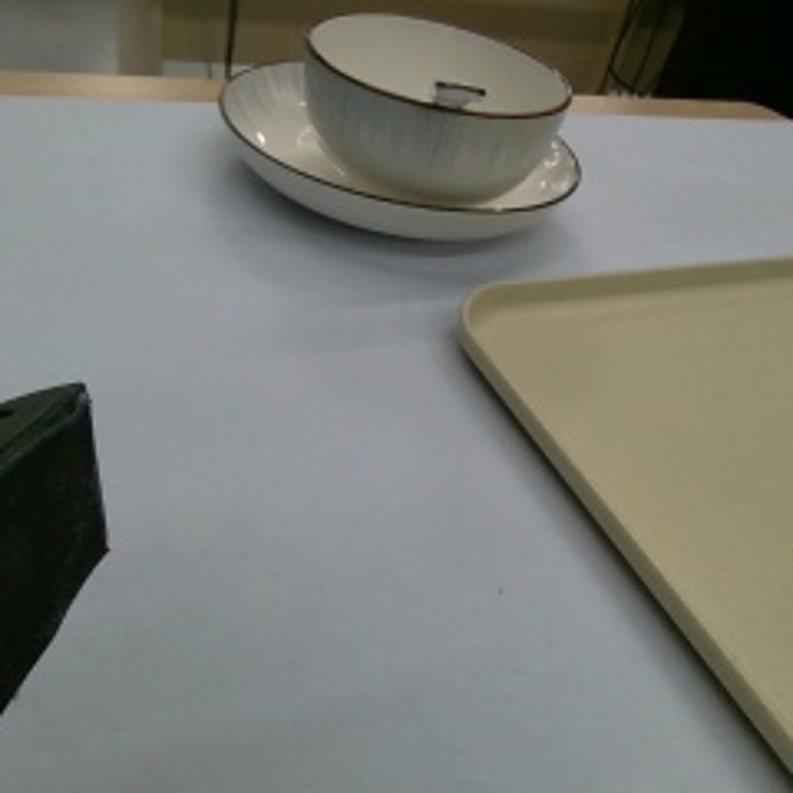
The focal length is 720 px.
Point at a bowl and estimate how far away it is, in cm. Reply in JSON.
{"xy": [434, 107], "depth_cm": 26.5}
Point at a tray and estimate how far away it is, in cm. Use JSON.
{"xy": [665, 371], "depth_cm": 28.5}
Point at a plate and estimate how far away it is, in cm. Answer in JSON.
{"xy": [289, 140], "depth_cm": 36.4}
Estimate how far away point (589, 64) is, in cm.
169.0
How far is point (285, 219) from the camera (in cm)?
32.7
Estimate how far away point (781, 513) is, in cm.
23.7
